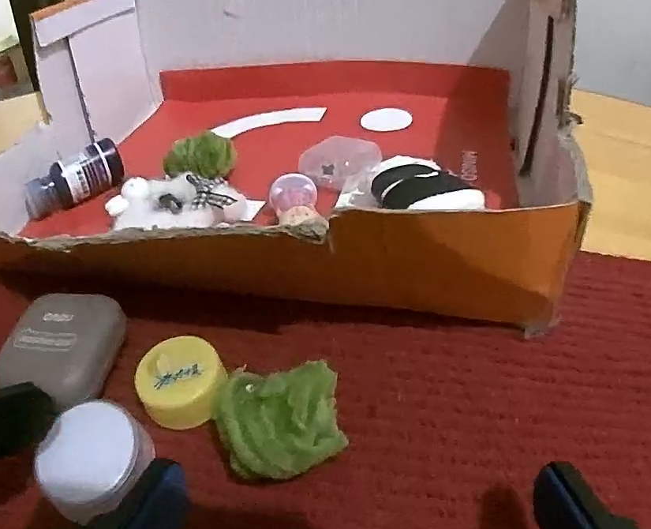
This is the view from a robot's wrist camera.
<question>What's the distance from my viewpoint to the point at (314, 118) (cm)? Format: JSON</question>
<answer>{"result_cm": 29.7}</answer>
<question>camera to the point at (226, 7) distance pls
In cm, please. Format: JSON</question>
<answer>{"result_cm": 29.6}</answer>
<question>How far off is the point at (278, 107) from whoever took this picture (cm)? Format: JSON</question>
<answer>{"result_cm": 31.6}</answer>
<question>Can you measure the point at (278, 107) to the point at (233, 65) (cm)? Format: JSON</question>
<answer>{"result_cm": 5.1}</answer>
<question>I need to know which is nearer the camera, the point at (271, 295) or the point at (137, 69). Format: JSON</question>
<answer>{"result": "point at (271, 295)"}</answer>
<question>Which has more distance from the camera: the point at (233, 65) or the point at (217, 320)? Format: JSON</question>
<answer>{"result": "point at (233, 65)"}</answer>
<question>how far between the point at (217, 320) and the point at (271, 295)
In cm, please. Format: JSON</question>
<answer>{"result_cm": 2.3}</answer>
